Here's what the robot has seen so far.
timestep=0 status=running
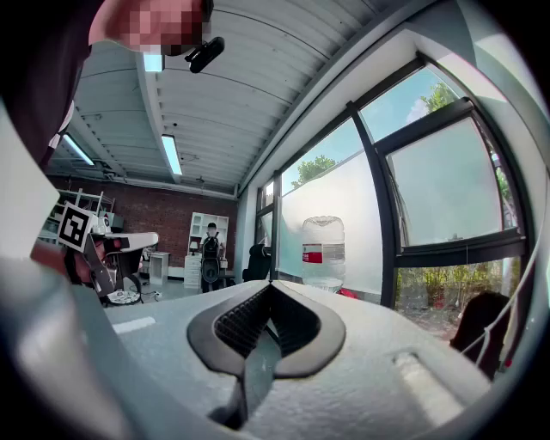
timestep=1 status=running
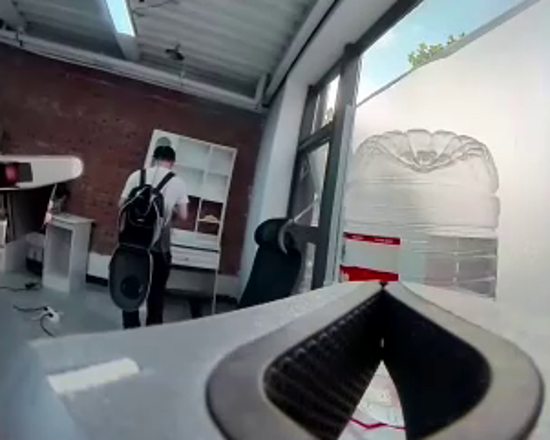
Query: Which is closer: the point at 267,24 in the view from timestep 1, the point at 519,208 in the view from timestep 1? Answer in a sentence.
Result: Comparing the point at 267,24 in the view from timestep 1 and the point at 519,208 in the view from timestep 1, the smaller distance from the camera belongs to the point at 519,208 in the view from timestep 1.
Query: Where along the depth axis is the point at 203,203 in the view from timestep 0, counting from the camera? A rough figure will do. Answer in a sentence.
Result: Seen from the camera, the point at 203,203 in the view from timestep 0 lies at a depth of 3.5 m.
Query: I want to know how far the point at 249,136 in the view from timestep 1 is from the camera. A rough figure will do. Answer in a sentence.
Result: The point at 249,136 in the view from timestep 1 sits 3.6 m from the camera.
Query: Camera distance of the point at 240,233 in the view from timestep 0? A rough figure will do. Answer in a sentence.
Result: The estimated depth of the point at 240,233 in the view from timestep 0 from the camera is 3.2 m.
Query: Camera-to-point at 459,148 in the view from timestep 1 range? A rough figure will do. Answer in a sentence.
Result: The point at 459,148 in the view from timestep 1 appears at a camera distance of 0.3 m.
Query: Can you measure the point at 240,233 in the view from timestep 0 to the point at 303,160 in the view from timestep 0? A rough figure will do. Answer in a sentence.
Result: The point at 240,233 in the view from timestep 0 and the point at 303,160 in the view from timestep 0 sit about 2.3 m from each other.
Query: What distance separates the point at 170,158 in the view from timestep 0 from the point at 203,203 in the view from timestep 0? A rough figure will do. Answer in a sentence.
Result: A straight line from the point at 170,158 in the view from timestep 0 to the point at 203,203 in the view from timestep 0 would be 1.8 m long.
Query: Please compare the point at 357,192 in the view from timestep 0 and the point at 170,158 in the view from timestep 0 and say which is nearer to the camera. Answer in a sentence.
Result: Of the point at 357,192 in the view from timestep 0 and the point at 170,158 in the view from timestep 0, nearest the camera position is the point at 357,192 in the view from timestep 0.
